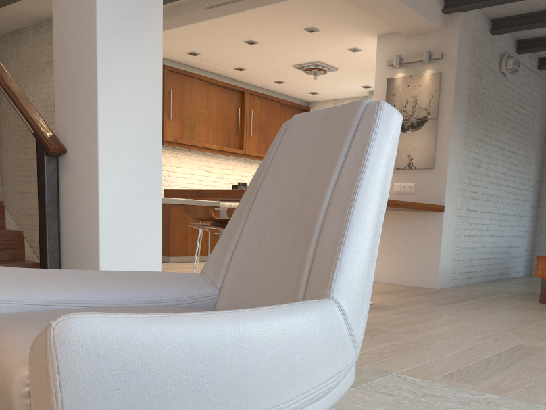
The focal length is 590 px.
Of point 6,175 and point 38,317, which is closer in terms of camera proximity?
point 38,317

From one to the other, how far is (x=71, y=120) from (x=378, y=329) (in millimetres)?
2255

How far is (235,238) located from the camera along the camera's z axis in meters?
1.78

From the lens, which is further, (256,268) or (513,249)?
(513,249)

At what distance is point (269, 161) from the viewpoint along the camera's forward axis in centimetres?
182

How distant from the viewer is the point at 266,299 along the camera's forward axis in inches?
61.8

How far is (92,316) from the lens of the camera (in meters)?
0.87

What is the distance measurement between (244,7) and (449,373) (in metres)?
5.01

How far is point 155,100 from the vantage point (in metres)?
3.75

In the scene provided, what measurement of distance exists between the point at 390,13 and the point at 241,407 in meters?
5.84

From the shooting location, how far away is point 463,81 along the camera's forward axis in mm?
6688

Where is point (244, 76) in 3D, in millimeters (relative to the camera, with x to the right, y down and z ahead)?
(-430, -1908, 9575)

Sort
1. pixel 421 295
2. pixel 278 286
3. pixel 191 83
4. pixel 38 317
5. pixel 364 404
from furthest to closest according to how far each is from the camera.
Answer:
pixel 191 83, pixel 421 295, pixel 364 404, pixel 278 286, pixel 38 317

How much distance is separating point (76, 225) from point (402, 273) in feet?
13.8

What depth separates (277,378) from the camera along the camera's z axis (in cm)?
106

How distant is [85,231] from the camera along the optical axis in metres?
3.53

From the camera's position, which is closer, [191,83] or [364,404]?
[364,404]

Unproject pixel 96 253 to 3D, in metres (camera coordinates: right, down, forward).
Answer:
(-1.01, 0.28, 3.45)

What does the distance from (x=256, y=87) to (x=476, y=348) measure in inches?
297

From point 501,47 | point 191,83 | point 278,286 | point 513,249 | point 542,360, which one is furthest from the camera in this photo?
point 191,83

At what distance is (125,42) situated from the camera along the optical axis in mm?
3599

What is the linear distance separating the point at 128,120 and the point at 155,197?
0.47m

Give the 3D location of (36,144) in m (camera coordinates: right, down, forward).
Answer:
(-1.40, -0.34, 3.69)
